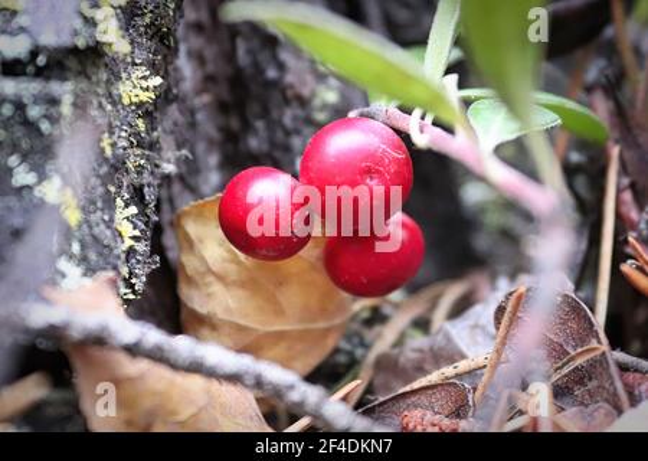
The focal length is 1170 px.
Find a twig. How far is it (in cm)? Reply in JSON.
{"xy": [193, 359], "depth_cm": 7.6}
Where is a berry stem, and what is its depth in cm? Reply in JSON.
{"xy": [473, 160], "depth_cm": 7.8}
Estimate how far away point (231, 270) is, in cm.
9.7
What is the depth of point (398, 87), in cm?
7.5
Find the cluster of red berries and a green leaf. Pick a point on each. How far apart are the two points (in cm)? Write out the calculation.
Cluster of red berries: at (321, 173), depth ≈ 8.4 cm
Green leaf: at (560, 108), depth ≈ 9.7 cm
Gap in the image plane ≈ 2.1 cm
Depth gap = 9.7 - 8.4 = 1.3 cm
Straight-line distance = sqrt(gap in the image plane^2 + depth gap^2) = sqrt(2.1^2 + 1.3^2) = 2.5 cm
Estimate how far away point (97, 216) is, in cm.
8.7
